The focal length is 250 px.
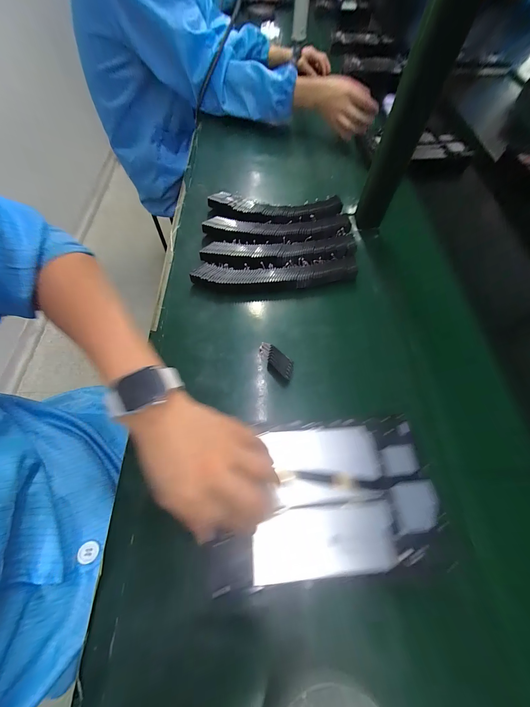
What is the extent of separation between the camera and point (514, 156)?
1.949ft

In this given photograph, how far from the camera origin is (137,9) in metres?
0.536

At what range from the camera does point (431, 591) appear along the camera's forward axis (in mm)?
446

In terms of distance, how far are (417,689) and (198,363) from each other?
1.755ft

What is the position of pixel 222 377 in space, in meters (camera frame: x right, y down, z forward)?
(-0.059, 0.033, 0.351)

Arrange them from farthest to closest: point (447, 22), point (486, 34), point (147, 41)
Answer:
1. point (486, 34)
2. point (147, 41)
3. point (447, 22)

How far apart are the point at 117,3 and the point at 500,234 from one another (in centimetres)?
104.6

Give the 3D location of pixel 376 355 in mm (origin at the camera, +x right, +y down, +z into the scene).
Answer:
(170, 3, 383)

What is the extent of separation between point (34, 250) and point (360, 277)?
1.391 ft

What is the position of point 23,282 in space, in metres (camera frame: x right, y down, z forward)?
(-0.236, -0.069, 0.246)

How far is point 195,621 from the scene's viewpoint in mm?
244

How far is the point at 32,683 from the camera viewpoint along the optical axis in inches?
9.54

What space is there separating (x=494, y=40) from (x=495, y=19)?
0.380 feet

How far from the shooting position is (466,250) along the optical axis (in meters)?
0.732

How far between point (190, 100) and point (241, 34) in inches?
10.47

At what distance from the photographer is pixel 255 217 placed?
457 mm

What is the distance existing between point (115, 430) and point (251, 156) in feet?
2.151

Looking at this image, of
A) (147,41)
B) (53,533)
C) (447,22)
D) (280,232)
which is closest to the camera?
(53,533)

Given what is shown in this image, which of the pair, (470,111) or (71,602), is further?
(470,111)

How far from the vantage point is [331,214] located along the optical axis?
473 millimetres

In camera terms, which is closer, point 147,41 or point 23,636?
point 23,636

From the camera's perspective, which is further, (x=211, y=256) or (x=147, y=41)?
(x=147, y=41)

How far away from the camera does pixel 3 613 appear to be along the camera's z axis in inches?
8.64
